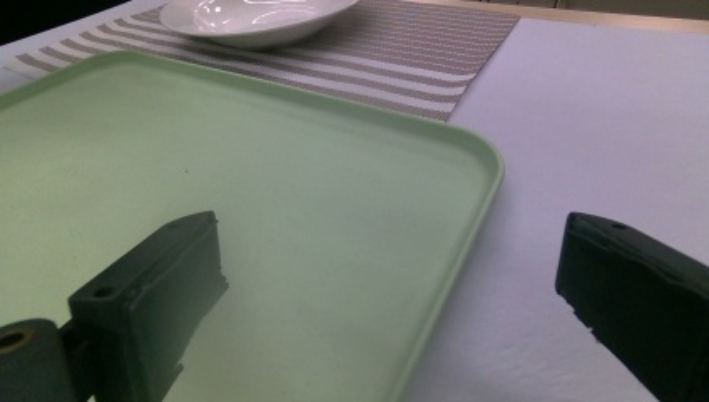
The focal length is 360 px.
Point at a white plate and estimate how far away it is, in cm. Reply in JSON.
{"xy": [199, 17], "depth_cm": 37.3}
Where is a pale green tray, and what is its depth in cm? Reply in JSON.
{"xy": [348, 188], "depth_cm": 19.7}
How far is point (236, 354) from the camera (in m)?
0.139
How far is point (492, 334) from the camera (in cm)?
13.8
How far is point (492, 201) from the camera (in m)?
0.170
